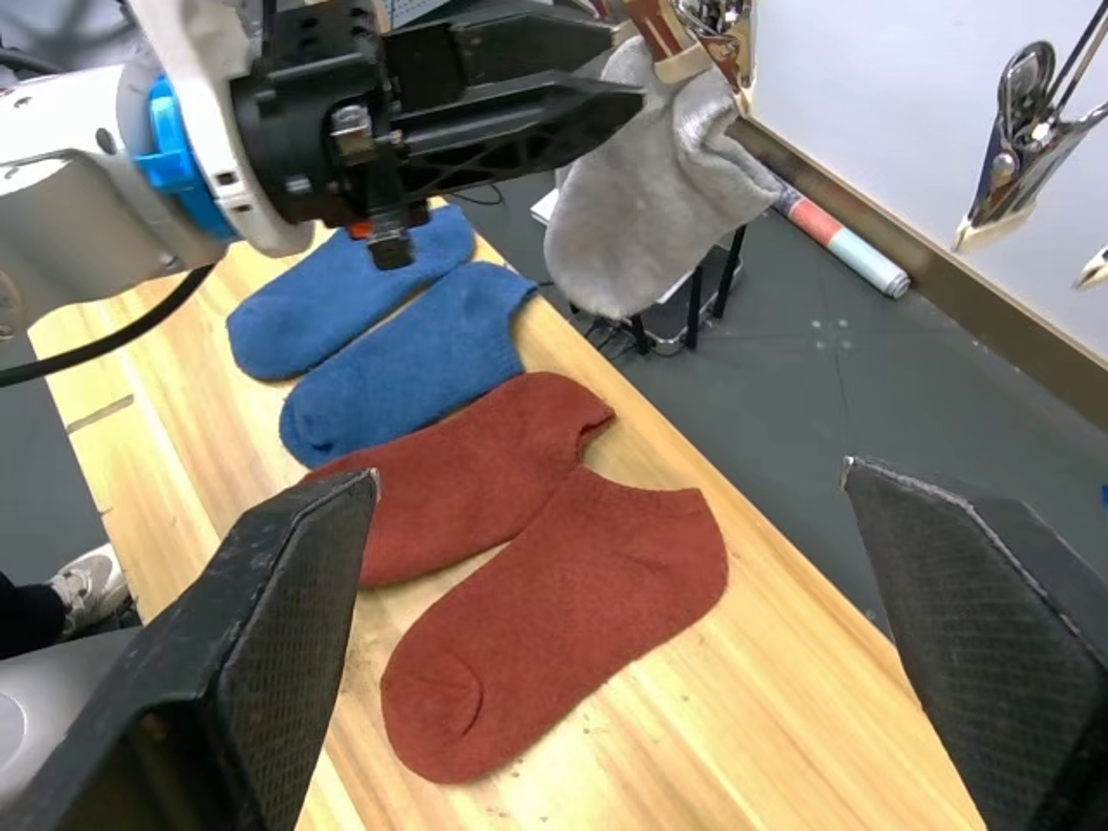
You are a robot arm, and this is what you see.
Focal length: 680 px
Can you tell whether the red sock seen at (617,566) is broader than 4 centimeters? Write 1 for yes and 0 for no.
1

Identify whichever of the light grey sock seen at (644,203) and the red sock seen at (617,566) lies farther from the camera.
Farther: the red sock

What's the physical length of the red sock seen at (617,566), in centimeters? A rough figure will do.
19 centimeters end to end.

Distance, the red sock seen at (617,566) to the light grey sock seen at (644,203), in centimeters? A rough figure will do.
They're about 18 centimeters apart.

